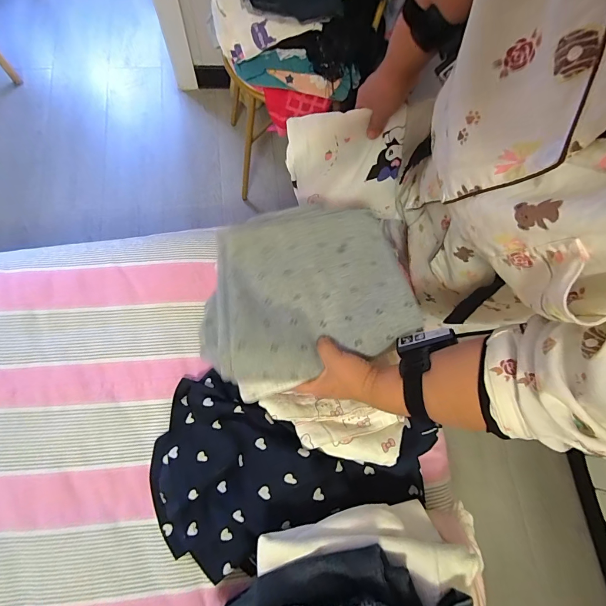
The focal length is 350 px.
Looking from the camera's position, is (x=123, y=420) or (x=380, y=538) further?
(x=123, y=420)

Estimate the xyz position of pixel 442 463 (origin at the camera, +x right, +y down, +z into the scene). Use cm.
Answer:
(20.6, 23.8, 51.8)

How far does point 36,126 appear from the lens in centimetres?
122.6

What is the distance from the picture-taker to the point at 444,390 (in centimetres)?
35.2

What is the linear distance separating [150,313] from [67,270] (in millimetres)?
156

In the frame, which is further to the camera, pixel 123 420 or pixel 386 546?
pixel 123 420

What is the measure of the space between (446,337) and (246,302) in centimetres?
25.0

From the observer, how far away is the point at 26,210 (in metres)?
1.135

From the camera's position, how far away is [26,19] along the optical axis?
1.337m

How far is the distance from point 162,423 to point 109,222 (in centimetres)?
89.2

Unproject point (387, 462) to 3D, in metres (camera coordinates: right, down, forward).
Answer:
(0.112, 0.211, 0.463)

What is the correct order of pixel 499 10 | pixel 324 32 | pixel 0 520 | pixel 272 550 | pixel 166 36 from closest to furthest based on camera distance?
pixel 499 10 < pixel 272 550 < pixel 0 520 < pixel 324 32 < pixel 166 36

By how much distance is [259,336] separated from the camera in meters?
0.430

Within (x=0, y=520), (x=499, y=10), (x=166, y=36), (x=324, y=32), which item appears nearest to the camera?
(x=499, y=10)

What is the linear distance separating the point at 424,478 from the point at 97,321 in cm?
53.8

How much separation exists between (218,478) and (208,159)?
1.111 meters

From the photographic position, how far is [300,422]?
463mm

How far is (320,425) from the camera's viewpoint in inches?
18.24

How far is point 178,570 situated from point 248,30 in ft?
3.190

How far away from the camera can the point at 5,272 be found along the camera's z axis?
21.75 inches

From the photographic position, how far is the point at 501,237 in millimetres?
251

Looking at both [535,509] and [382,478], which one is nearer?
[382,478]

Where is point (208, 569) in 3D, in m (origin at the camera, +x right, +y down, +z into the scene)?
(-0.120, 0.338, 0.444)
